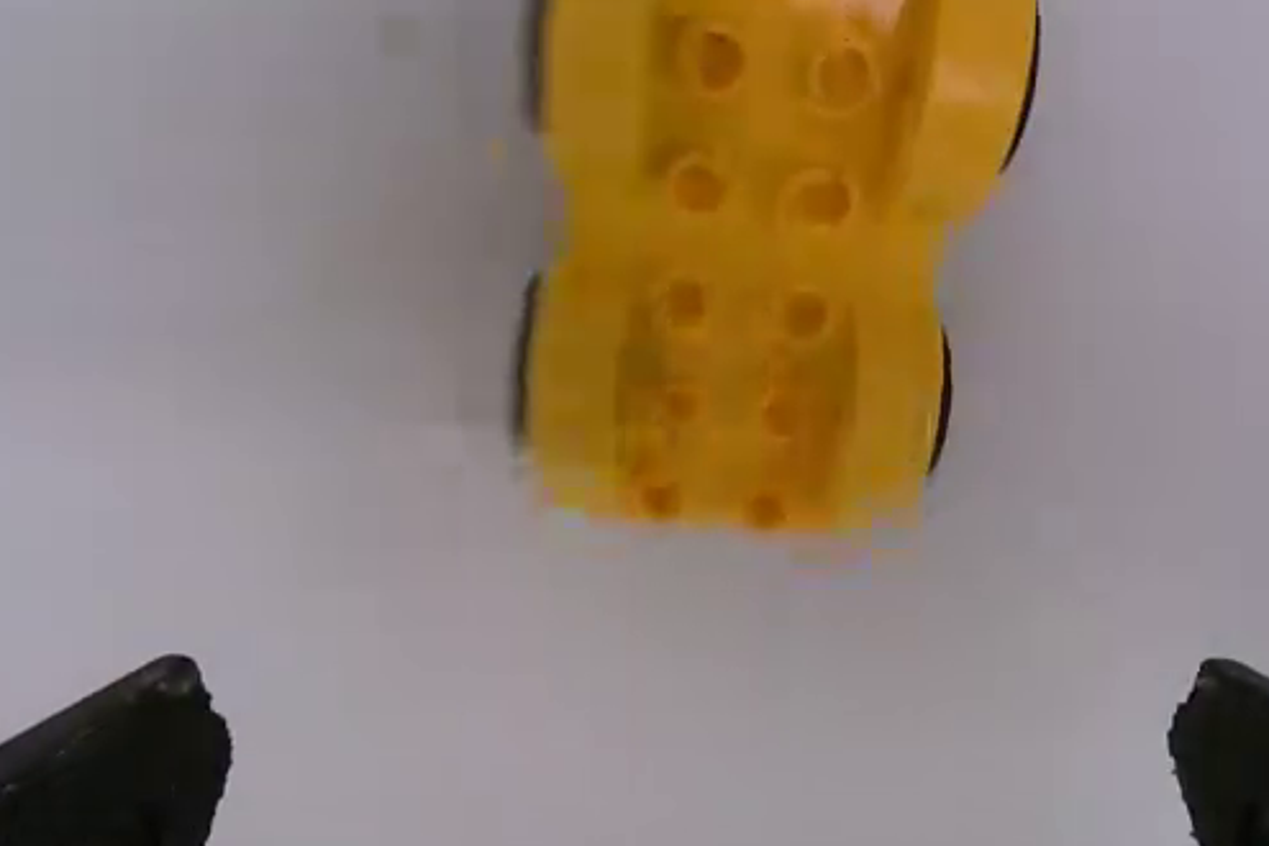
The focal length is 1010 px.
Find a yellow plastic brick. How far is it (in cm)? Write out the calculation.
Pixel: (788, 37)
Edges: (554, 167), (972, 212)
Span in pixels = sqrt((972 - 554)^2 + (212 - 167)^2) = 420 px
Actual span ≈ 5.7 cm
Depth = focal length * actual span / span in pixels = 1010 * 5.7 / 420 = 13.7 cm
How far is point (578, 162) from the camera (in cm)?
13.2
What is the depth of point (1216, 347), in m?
0.172
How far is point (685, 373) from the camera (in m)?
0.146
